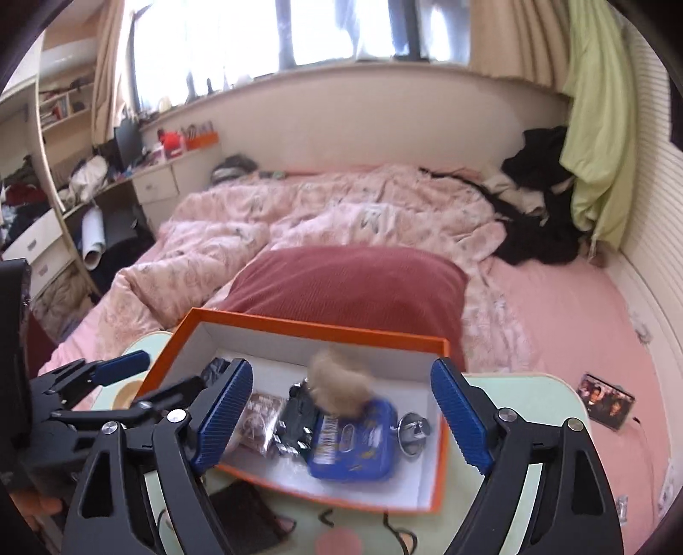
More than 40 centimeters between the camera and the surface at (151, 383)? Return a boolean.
False
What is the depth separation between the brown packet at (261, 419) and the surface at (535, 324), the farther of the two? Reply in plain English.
The surface at (535, 324) sits deeper in the scene than the brown packet at (261, 419), by 26.6 centimeters.
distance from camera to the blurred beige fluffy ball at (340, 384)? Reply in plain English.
In this image, the depth of the blurred beige fluffy ball at (340, 384) is roughly 17.4 centimeters.
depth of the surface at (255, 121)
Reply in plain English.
The surface at (255, 121) is at a depth of 112.3 centimeters.
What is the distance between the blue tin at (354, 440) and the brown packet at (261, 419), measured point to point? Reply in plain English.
The distance separating the blue tin at (354, 440) and the brown packet at (261, 419) is roughly 8.3 centimeters.
